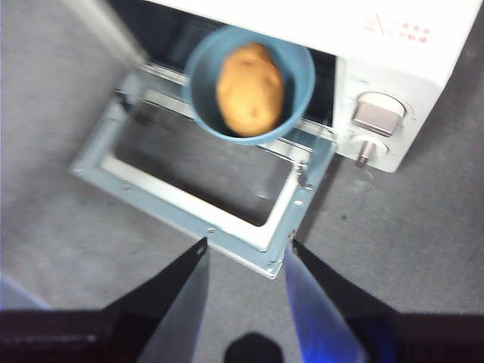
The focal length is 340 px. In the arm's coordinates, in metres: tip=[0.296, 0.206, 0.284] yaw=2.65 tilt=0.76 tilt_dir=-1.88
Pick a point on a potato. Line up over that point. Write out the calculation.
Potato: at (249, 85)
Spot straight below the gripper: (286, 291)
Offset right in the image ≈ -0.020 m
Offset up in the image ≈ 0.170 m
Image right, in the arm's axes = (cos(yaw), sin(yaw)) = (cos(2.65), sin(2.65)) = (-0.882, 0.472)
Image up, in the arm's axes = (-sin(yaw), cos(yaw)) = (-0.472, -0.882)
Move = offset right × image right + offset up × image up = -0.020 × (-0.882, 0.472) + 0.170 × (-0.472, -0.882) = (-0.063, -0.159) m
Goal = tip + move = (0.296, 0.206) + (-0.063, -0.159) = (0.233, 0.047) m
Distance to move = √((-0.063)² + (-0.159)²) = 0.171 m
Already lined up (within 0.02 m)? 0.171 ≥ 0.02, so no
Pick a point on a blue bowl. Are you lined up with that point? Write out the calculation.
Blue bowl: at (293, 60)
Spot straight below the gripper: (286, 291)
Offset right in the image ≈ 0.020 m
Offset up in the image ≈ 0.197 m
Image right, in the arm's axes = (cos(yaw), sin(yaw)) = (cos(2.65), sin(2.65)) = (-0.882, 0.472)
Image up, in the arm's axes = (-sin(yaw), cos(yaw)) = (-0.472, -0.882)
Move = offset right × image right + offset up × image up = 0.020 × (-0.882, 0.472) + 0.197 × (-0.472, -0.882) = (-0.111, -0.164) m
Goal = tip + move = (0.296, 0.206) + (-0.111, -0.164) = (0.185, 0.042) m
Distance to move = √((-0.111)² + (-0.164)²) = 0.198 m
Lined up (within 0.02 m)? 0.198 ≥ 0.02, so no
